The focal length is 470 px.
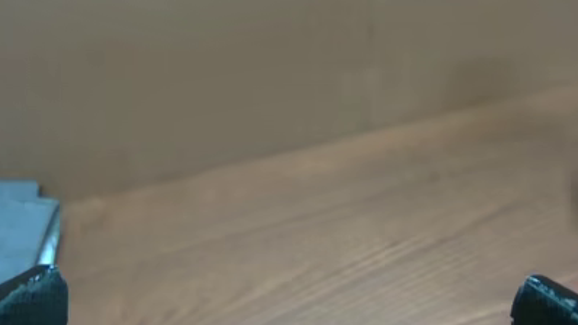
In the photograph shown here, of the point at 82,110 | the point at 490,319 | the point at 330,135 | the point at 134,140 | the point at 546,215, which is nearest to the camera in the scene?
the point at 490,319

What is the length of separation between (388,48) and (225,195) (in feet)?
1.106

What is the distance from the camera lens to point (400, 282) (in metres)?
0.512

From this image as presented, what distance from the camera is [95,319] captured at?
50.4 cm

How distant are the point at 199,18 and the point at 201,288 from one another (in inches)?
13.28

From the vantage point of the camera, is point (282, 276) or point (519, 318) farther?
point (282, 276)

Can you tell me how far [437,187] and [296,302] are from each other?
0.266 m

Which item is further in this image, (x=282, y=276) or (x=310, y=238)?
(x=310, y=238)

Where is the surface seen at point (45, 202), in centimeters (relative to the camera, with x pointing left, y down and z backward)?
(29.5, 4.8, -57.9)

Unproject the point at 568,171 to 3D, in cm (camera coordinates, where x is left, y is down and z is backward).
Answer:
(-38.7, 1.3, -64.8)

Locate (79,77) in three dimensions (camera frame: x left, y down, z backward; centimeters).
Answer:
(26.9, -11.0, -60.0)

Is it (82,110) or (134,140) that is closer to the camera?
(82,110)

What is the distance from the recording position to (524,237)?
54.9cm

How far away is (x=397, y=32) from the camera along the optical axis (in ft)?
2.363

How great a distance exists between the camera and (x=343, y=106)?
2.474ft

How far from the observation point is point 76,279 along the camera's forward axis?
55.6 cm

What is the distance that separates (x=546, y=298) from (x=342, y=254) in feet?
1.556

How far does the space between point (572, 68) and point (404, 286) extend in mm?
638

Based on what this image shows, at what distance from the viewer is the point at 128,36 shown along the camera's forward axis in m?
0.593

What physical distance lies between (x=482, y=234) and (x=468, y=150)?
19.2cm

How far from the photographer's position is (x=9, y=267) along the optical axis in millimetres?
509

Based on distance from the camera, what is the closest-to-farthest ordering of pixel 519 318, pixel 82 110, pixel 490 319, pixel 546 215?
pixel 519 318 < pixel 490 319 < pixel 546 215 < pixel 82 110

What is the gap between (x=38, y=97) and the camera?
1.966 feet
